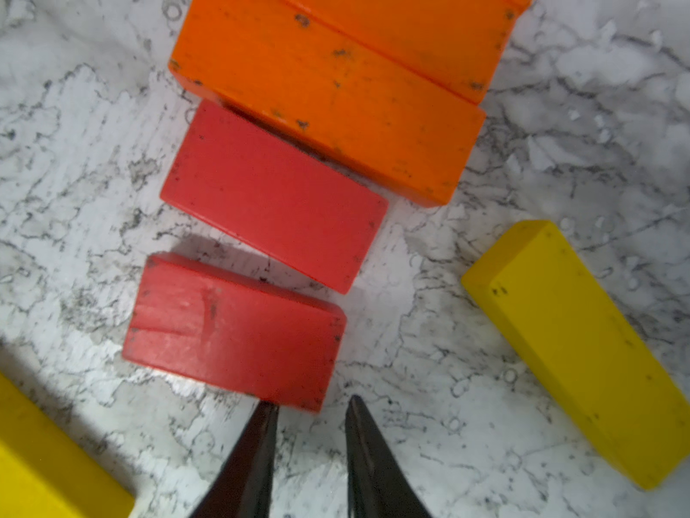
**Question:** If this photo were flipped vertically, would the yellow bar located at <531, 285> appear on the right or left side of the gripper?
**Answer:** right

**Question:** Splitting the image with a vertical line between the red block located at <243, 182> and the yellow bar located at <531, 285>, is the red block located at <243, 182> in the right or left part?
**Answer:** left

